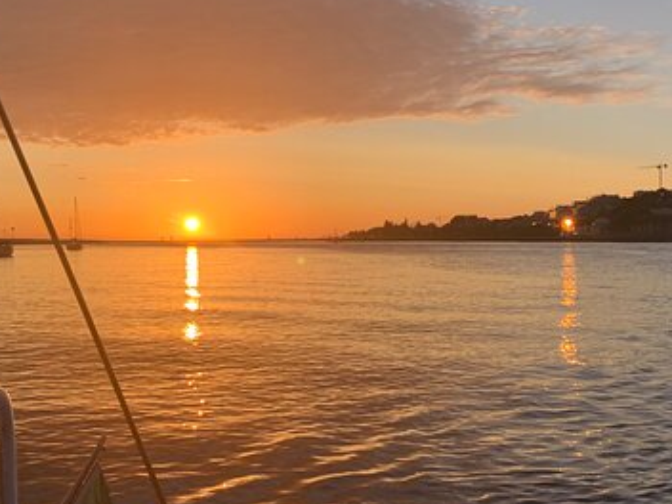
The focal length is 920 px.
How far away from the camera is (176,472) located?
48.0 feet

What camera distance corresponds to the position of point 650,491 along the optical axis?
13.8 meters

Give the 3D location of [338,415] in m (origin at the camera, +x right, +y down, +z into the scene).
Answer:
(0.04, 3.54, 19.92)

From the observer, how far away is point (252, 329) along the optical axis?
42.9 m

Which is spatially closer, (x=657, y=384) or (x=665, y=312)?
(x=657, y=384)

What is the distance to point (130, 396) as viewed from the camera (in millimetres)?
22579

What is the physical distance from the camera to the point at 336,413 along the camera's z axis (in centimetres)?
2015

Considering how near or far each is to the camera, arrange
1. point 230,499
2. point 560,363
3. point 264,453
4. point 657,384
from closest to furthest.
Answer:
1. point 230,499
2. point 264,453
3. point 657,384
4. point 560,363

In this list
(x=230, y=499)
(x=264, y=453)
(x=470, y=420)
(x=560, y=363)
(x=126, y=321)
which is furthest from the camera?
(x=126, y=321)

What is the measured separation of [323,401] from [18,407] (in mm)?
7088

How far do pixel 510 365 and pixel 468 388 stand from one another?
5.35 m

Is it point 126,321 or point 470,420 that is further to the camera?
point 126,321

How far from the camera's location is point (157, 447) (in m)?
16.5

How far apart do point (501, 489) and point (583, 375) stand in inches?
539

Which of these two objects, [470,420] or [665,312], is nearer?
[470,420]

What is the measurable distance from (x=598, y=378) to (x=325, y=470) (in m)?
13.3

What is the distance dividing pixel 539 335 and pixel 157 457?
84.3ft

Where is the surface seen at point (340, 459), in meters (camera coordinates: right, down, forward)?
(0.07, 3.53, 15.67)

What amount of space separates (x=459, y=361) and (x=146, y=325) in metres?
20.8

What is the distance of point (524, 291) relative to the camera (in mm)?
72190

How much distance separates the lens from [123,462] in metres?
14.9

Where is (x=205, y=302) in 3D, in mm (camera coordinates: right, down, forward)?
(-9227, 3564, 63879)

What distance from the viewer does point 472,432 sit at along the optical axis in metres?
18.2
